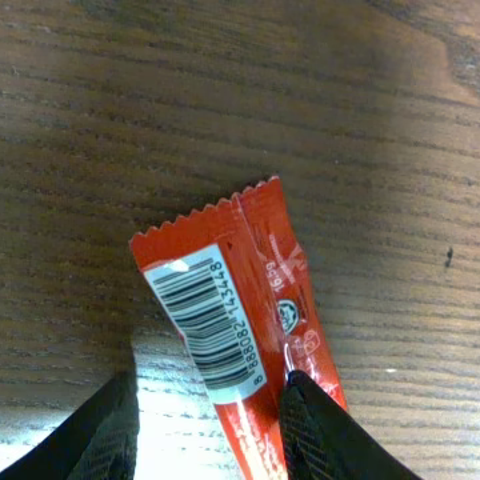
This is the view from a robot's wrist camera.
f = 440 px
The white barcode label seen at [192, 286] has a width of 1.3 centimetres.
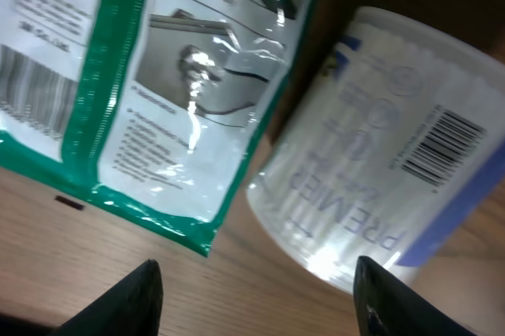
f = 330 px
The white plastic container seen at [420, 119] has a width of 6.7 centimetres.
